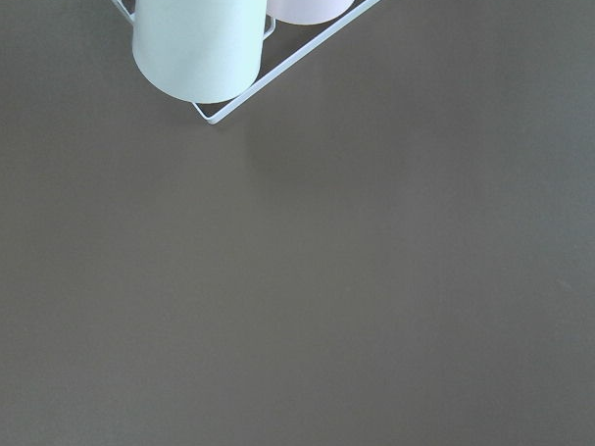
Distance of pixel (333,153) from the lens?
That's 12.3 inches.
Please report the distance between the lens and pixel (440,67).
About 12.5 inches from the camera.
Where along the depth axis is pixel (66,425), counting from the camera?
About 11.9 inches.
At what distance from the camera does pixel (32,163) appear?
I'd say 12.4 inches.
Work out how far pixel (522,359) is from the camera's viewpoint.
Its depth is about 12.1 inches.
